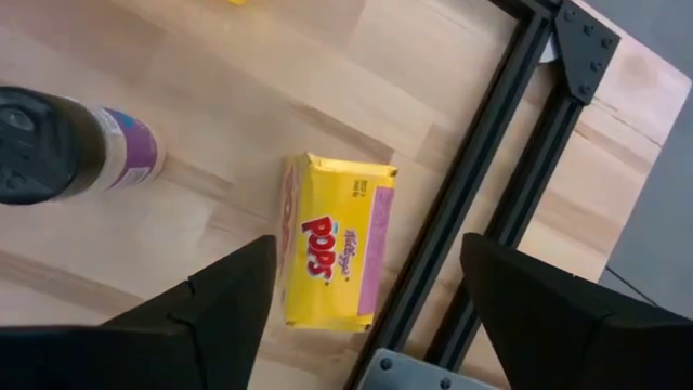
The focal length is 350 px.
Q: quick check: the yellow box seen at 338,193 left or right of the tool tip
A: left
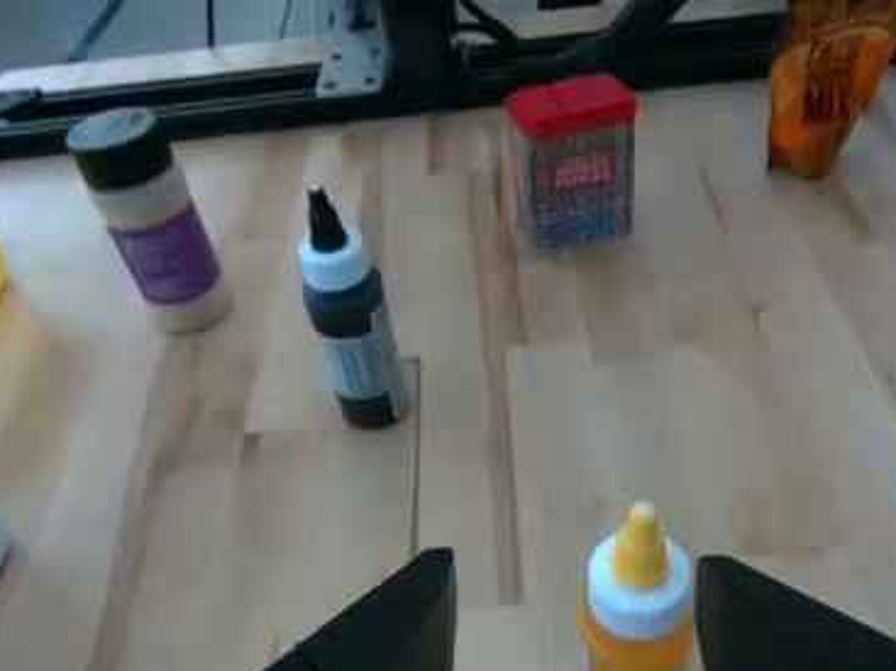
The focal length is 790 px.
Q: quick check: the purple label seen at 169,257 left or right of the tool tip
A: left
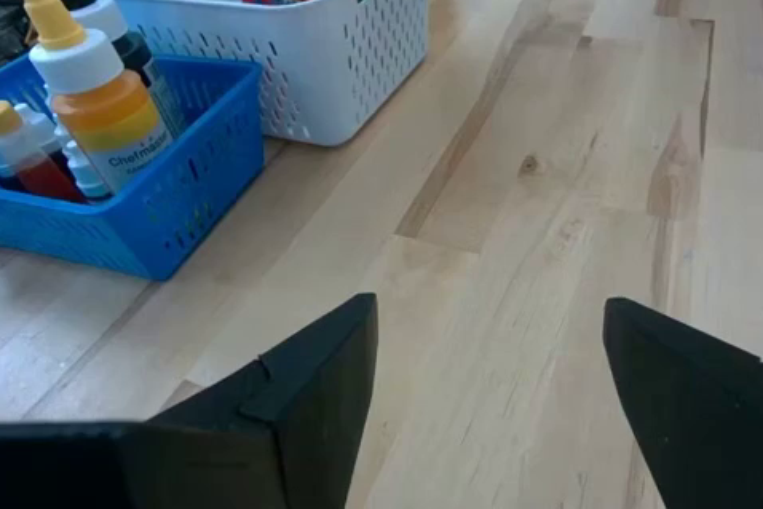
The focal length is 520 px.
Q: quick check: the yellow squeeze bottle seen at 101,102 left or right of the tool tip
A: left
